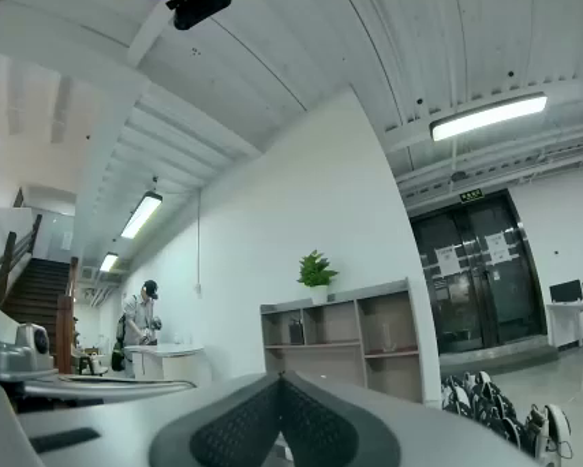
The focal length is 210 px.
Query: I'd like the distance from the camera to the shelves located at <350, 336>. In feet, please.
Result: Its depth is about 3.2 feet.
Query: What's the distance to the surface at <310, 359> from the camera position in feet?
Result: Roughly 3.5 feet.
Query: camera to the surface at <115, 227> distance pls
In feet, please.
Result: 9.0 feet or so.
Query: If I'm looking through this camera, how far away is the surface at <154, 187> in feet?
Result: Around 7.4 feet.
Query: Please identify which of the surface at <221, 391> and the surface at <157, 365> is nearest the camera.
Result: The surface at <221, 391> is closer to the camera.
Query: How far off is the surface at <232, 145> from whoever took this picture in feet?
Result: That's 5.9 feet.
